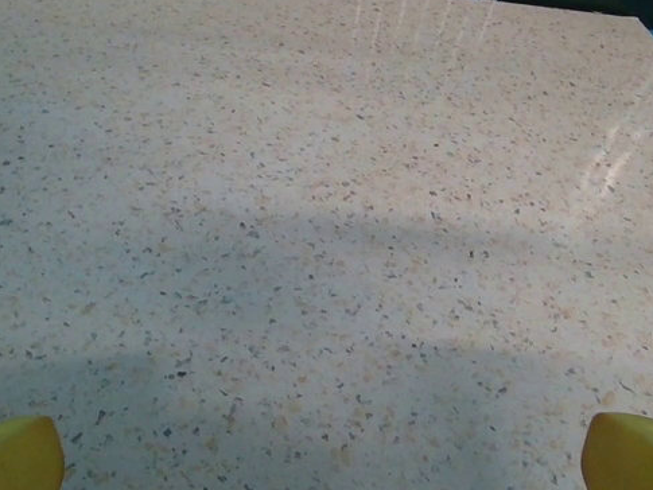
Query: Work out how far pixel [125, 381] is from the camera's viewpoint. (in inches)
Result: 6.7 in.
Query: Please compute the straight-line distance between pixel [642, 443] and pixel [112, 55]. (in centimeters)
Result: 31.4 cm.
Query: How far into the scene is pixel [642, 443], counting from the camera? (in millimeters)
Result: 79 mm.
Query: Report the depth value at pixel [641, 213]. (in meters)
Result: 0.266 m.
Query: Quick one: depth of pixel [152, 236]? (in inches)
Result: 8.5 in.
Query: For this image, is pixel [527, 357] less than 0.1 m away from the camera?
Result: No.
